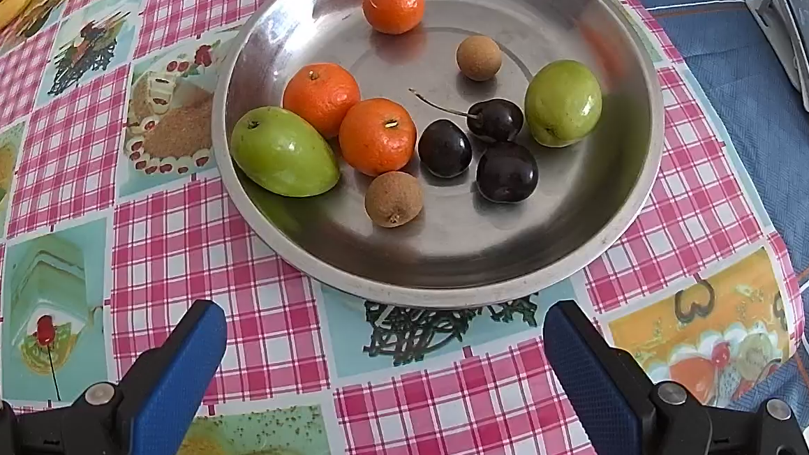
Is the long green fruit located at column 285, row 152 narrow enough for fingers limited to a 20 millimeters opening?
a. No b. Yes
a
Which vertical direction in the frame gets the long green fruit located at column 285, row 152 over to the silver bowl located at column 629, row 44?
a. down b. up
b
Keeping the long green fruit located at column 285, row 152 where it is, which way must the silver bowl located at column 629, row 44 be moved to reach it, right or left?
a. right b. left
b
